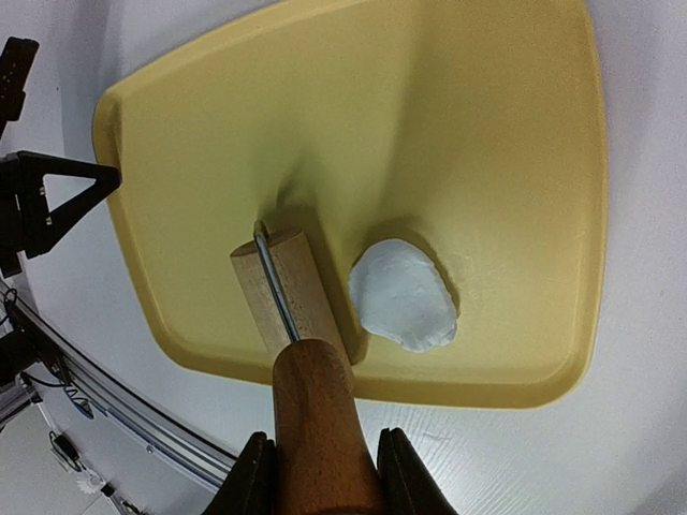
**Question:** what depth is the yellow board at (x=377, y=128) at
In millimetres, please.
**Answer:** 151

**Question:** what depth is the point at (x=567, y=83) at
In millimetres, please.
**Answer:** 114

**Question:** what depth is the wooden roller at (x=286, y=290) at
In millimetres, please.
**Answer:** 162

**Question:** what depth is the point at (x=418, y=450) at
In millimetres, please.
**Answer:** 224

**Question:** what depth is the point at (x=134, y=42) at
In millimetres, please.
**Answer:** 175

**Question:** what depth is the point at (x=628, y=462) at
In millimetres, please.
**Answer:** 167

